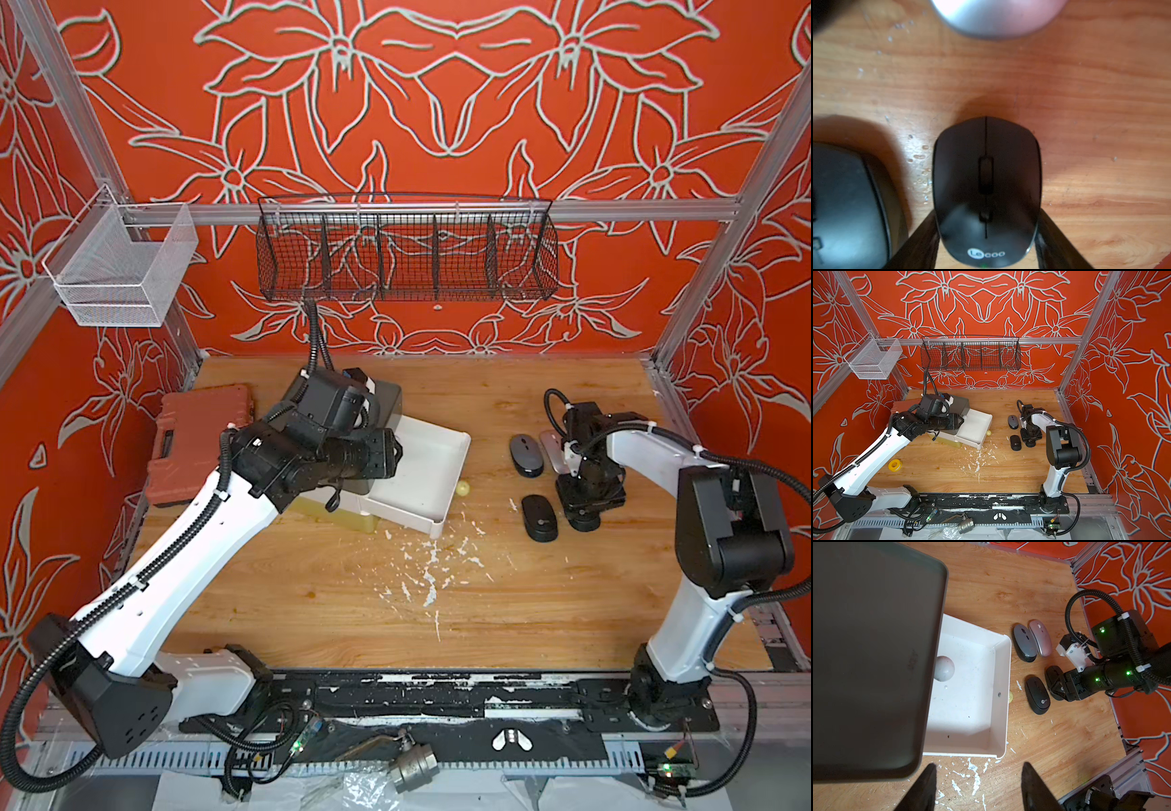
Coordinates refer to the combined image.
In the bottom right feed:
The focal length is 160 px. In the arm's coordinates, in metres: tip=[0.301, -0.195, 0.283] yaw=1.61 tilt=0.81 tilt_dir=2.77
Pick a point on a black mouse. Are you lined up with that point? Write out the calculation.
Black mouse: at (1037, 695)
Spot straight below the gripper: (954, 755)
Error right in the image ≈ 0.272 m
Error up in the image ≈ 0.100 m
Image right, in the arm's axes = (cos(yaw), sin(yaw)) = (cos(1.61), sin(1.61)) = (-0.039, 0.999)
Image up, in the arm's axes = (-sin(yaw), cos(yaw)) = (-0.999, -0.039)
Move = error right × image right + error up × image up = 0.272 × (-0.039, 0.999) + 0.100 × (-0.999, -0.039) = (-0.111, 0.268) m
New position = tip + move = (0.301, -0.195) + (-0.111, 0.268) = (0.190, 0.073) m
Length of the move = √((-0.111)² + 0.268²) = 0.290 m
Lined up (within 0.02 m)? 0.290 ≥ 0.02, so no
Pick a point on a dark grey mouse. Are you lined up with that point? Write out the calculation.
Dark grey mouse: at (1024, 646)
Spot straight below the gripper: (954, 755)
Error right in the image ≈ 0.236 m
Error up in the image ≈ 0.227 m
Image right, in the arm's axes = (cos(yaw), sin(yaw)) = (cos(1.61), sin(1.61)) = (-0.039, 0.999)
Image up, in the arm's axes = (-sin(yaw), cos(yaw)) = (-0.999, -0.039)
Move = error right × image right + error up × image up = 0.236 × (-0.039, 0.999) + 0.227 × (-0.999, -0.039) = (-0.236, 0.227) m
New position = tip + move = (0.301, -0.195) + (-0.236, 0.227) = (0.065, 0.032) m
Length of the move = √((-0.236)² + 0.227²) = 0.327 m
Lined up (within 0.02 m)? 0.327 ≥ 0.02, so no
